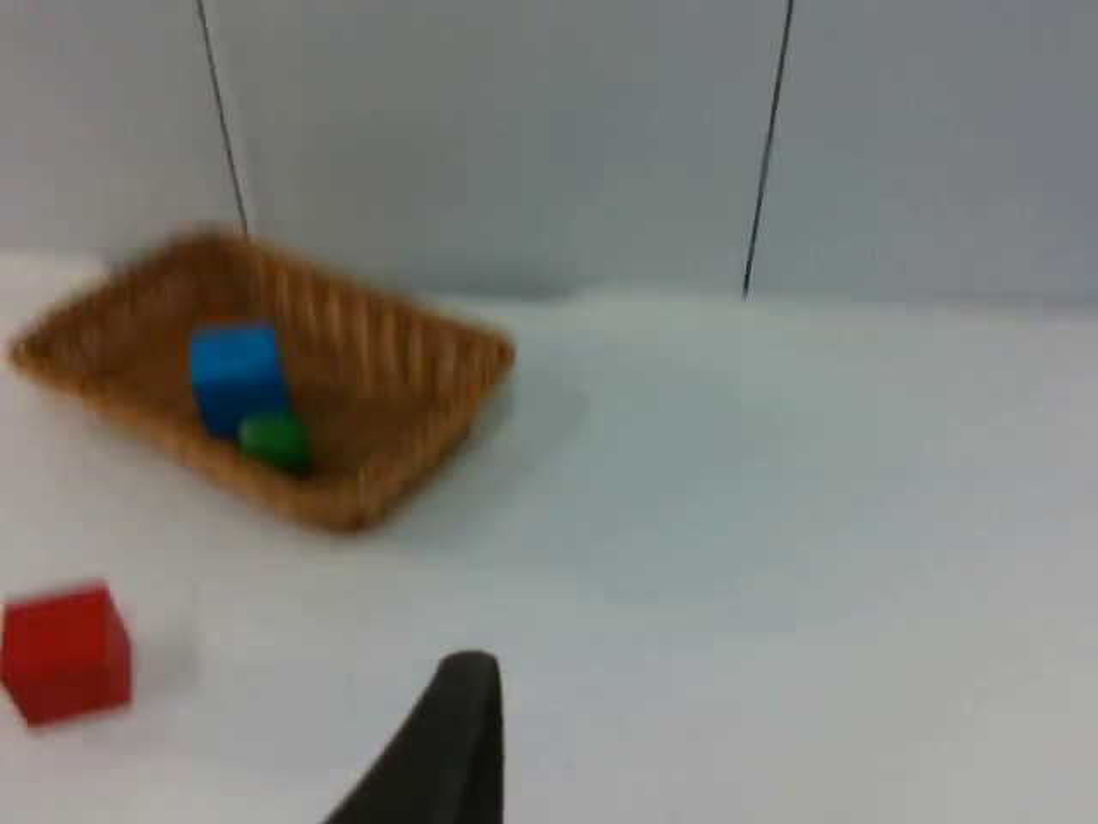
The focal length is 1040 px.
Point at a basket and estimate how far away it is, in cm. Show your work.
Location: (395, 369)
Opposite edges: (62, 302), (455, 448)
Size in pixels = sqrt((455 - 62)^2 + (448 - 302)^2) = 419 px
Physical size: about 28.5 cm
Distance from the camera = focal length * physical size / size in pixels = 1040 * 28.5 / 419 = 70.7 cm
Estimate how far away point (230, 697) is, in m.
0.521
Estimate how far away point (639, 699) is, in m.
0.522
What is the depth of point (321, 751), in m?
0.496
